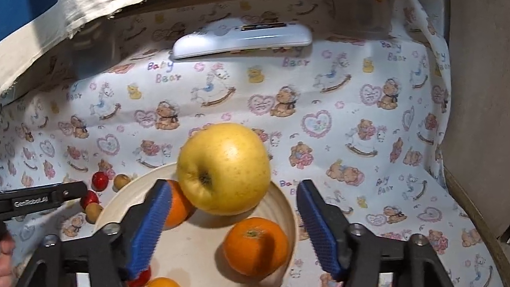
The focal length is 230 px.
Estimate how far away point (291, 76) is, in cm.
23.1
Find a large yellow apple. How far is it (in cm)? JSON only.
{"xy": [222, 168], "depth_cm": 17.3}
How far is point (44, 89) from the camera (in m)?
0.245
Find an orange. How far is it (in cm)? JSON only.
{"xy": [256, 246], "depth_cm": 14.7}
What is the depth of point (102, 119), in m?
0.251
